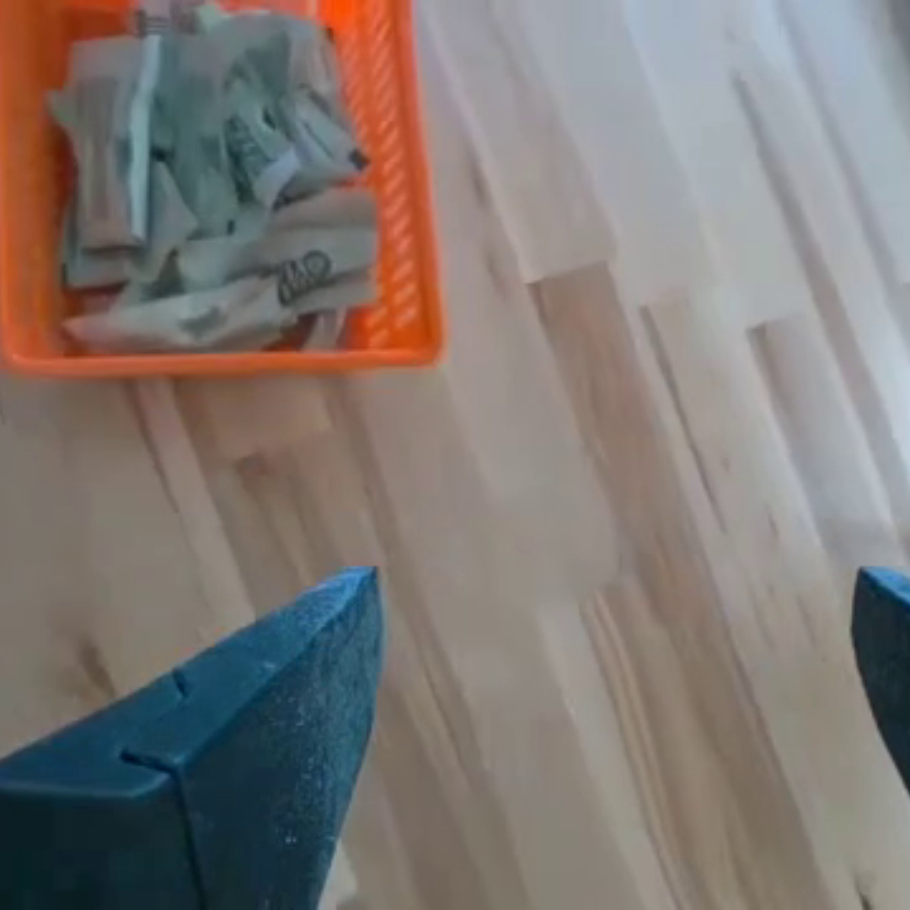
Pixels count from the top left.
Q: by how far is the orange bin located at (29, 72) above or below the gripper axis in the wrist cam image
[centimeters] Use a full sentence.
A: Seen from the wrist camera, the orange bin sits off the gripper axis vertically, at 7.7 cm up.
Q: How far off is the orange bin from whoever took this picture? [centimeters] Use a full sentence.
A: The depth at the orange bin is 23.2 cm.
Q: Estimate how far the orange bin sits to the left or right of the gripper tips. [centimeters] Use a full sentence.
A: The lateral shift required before the jaws line up with the orange bin is 15.9 cm to the left.
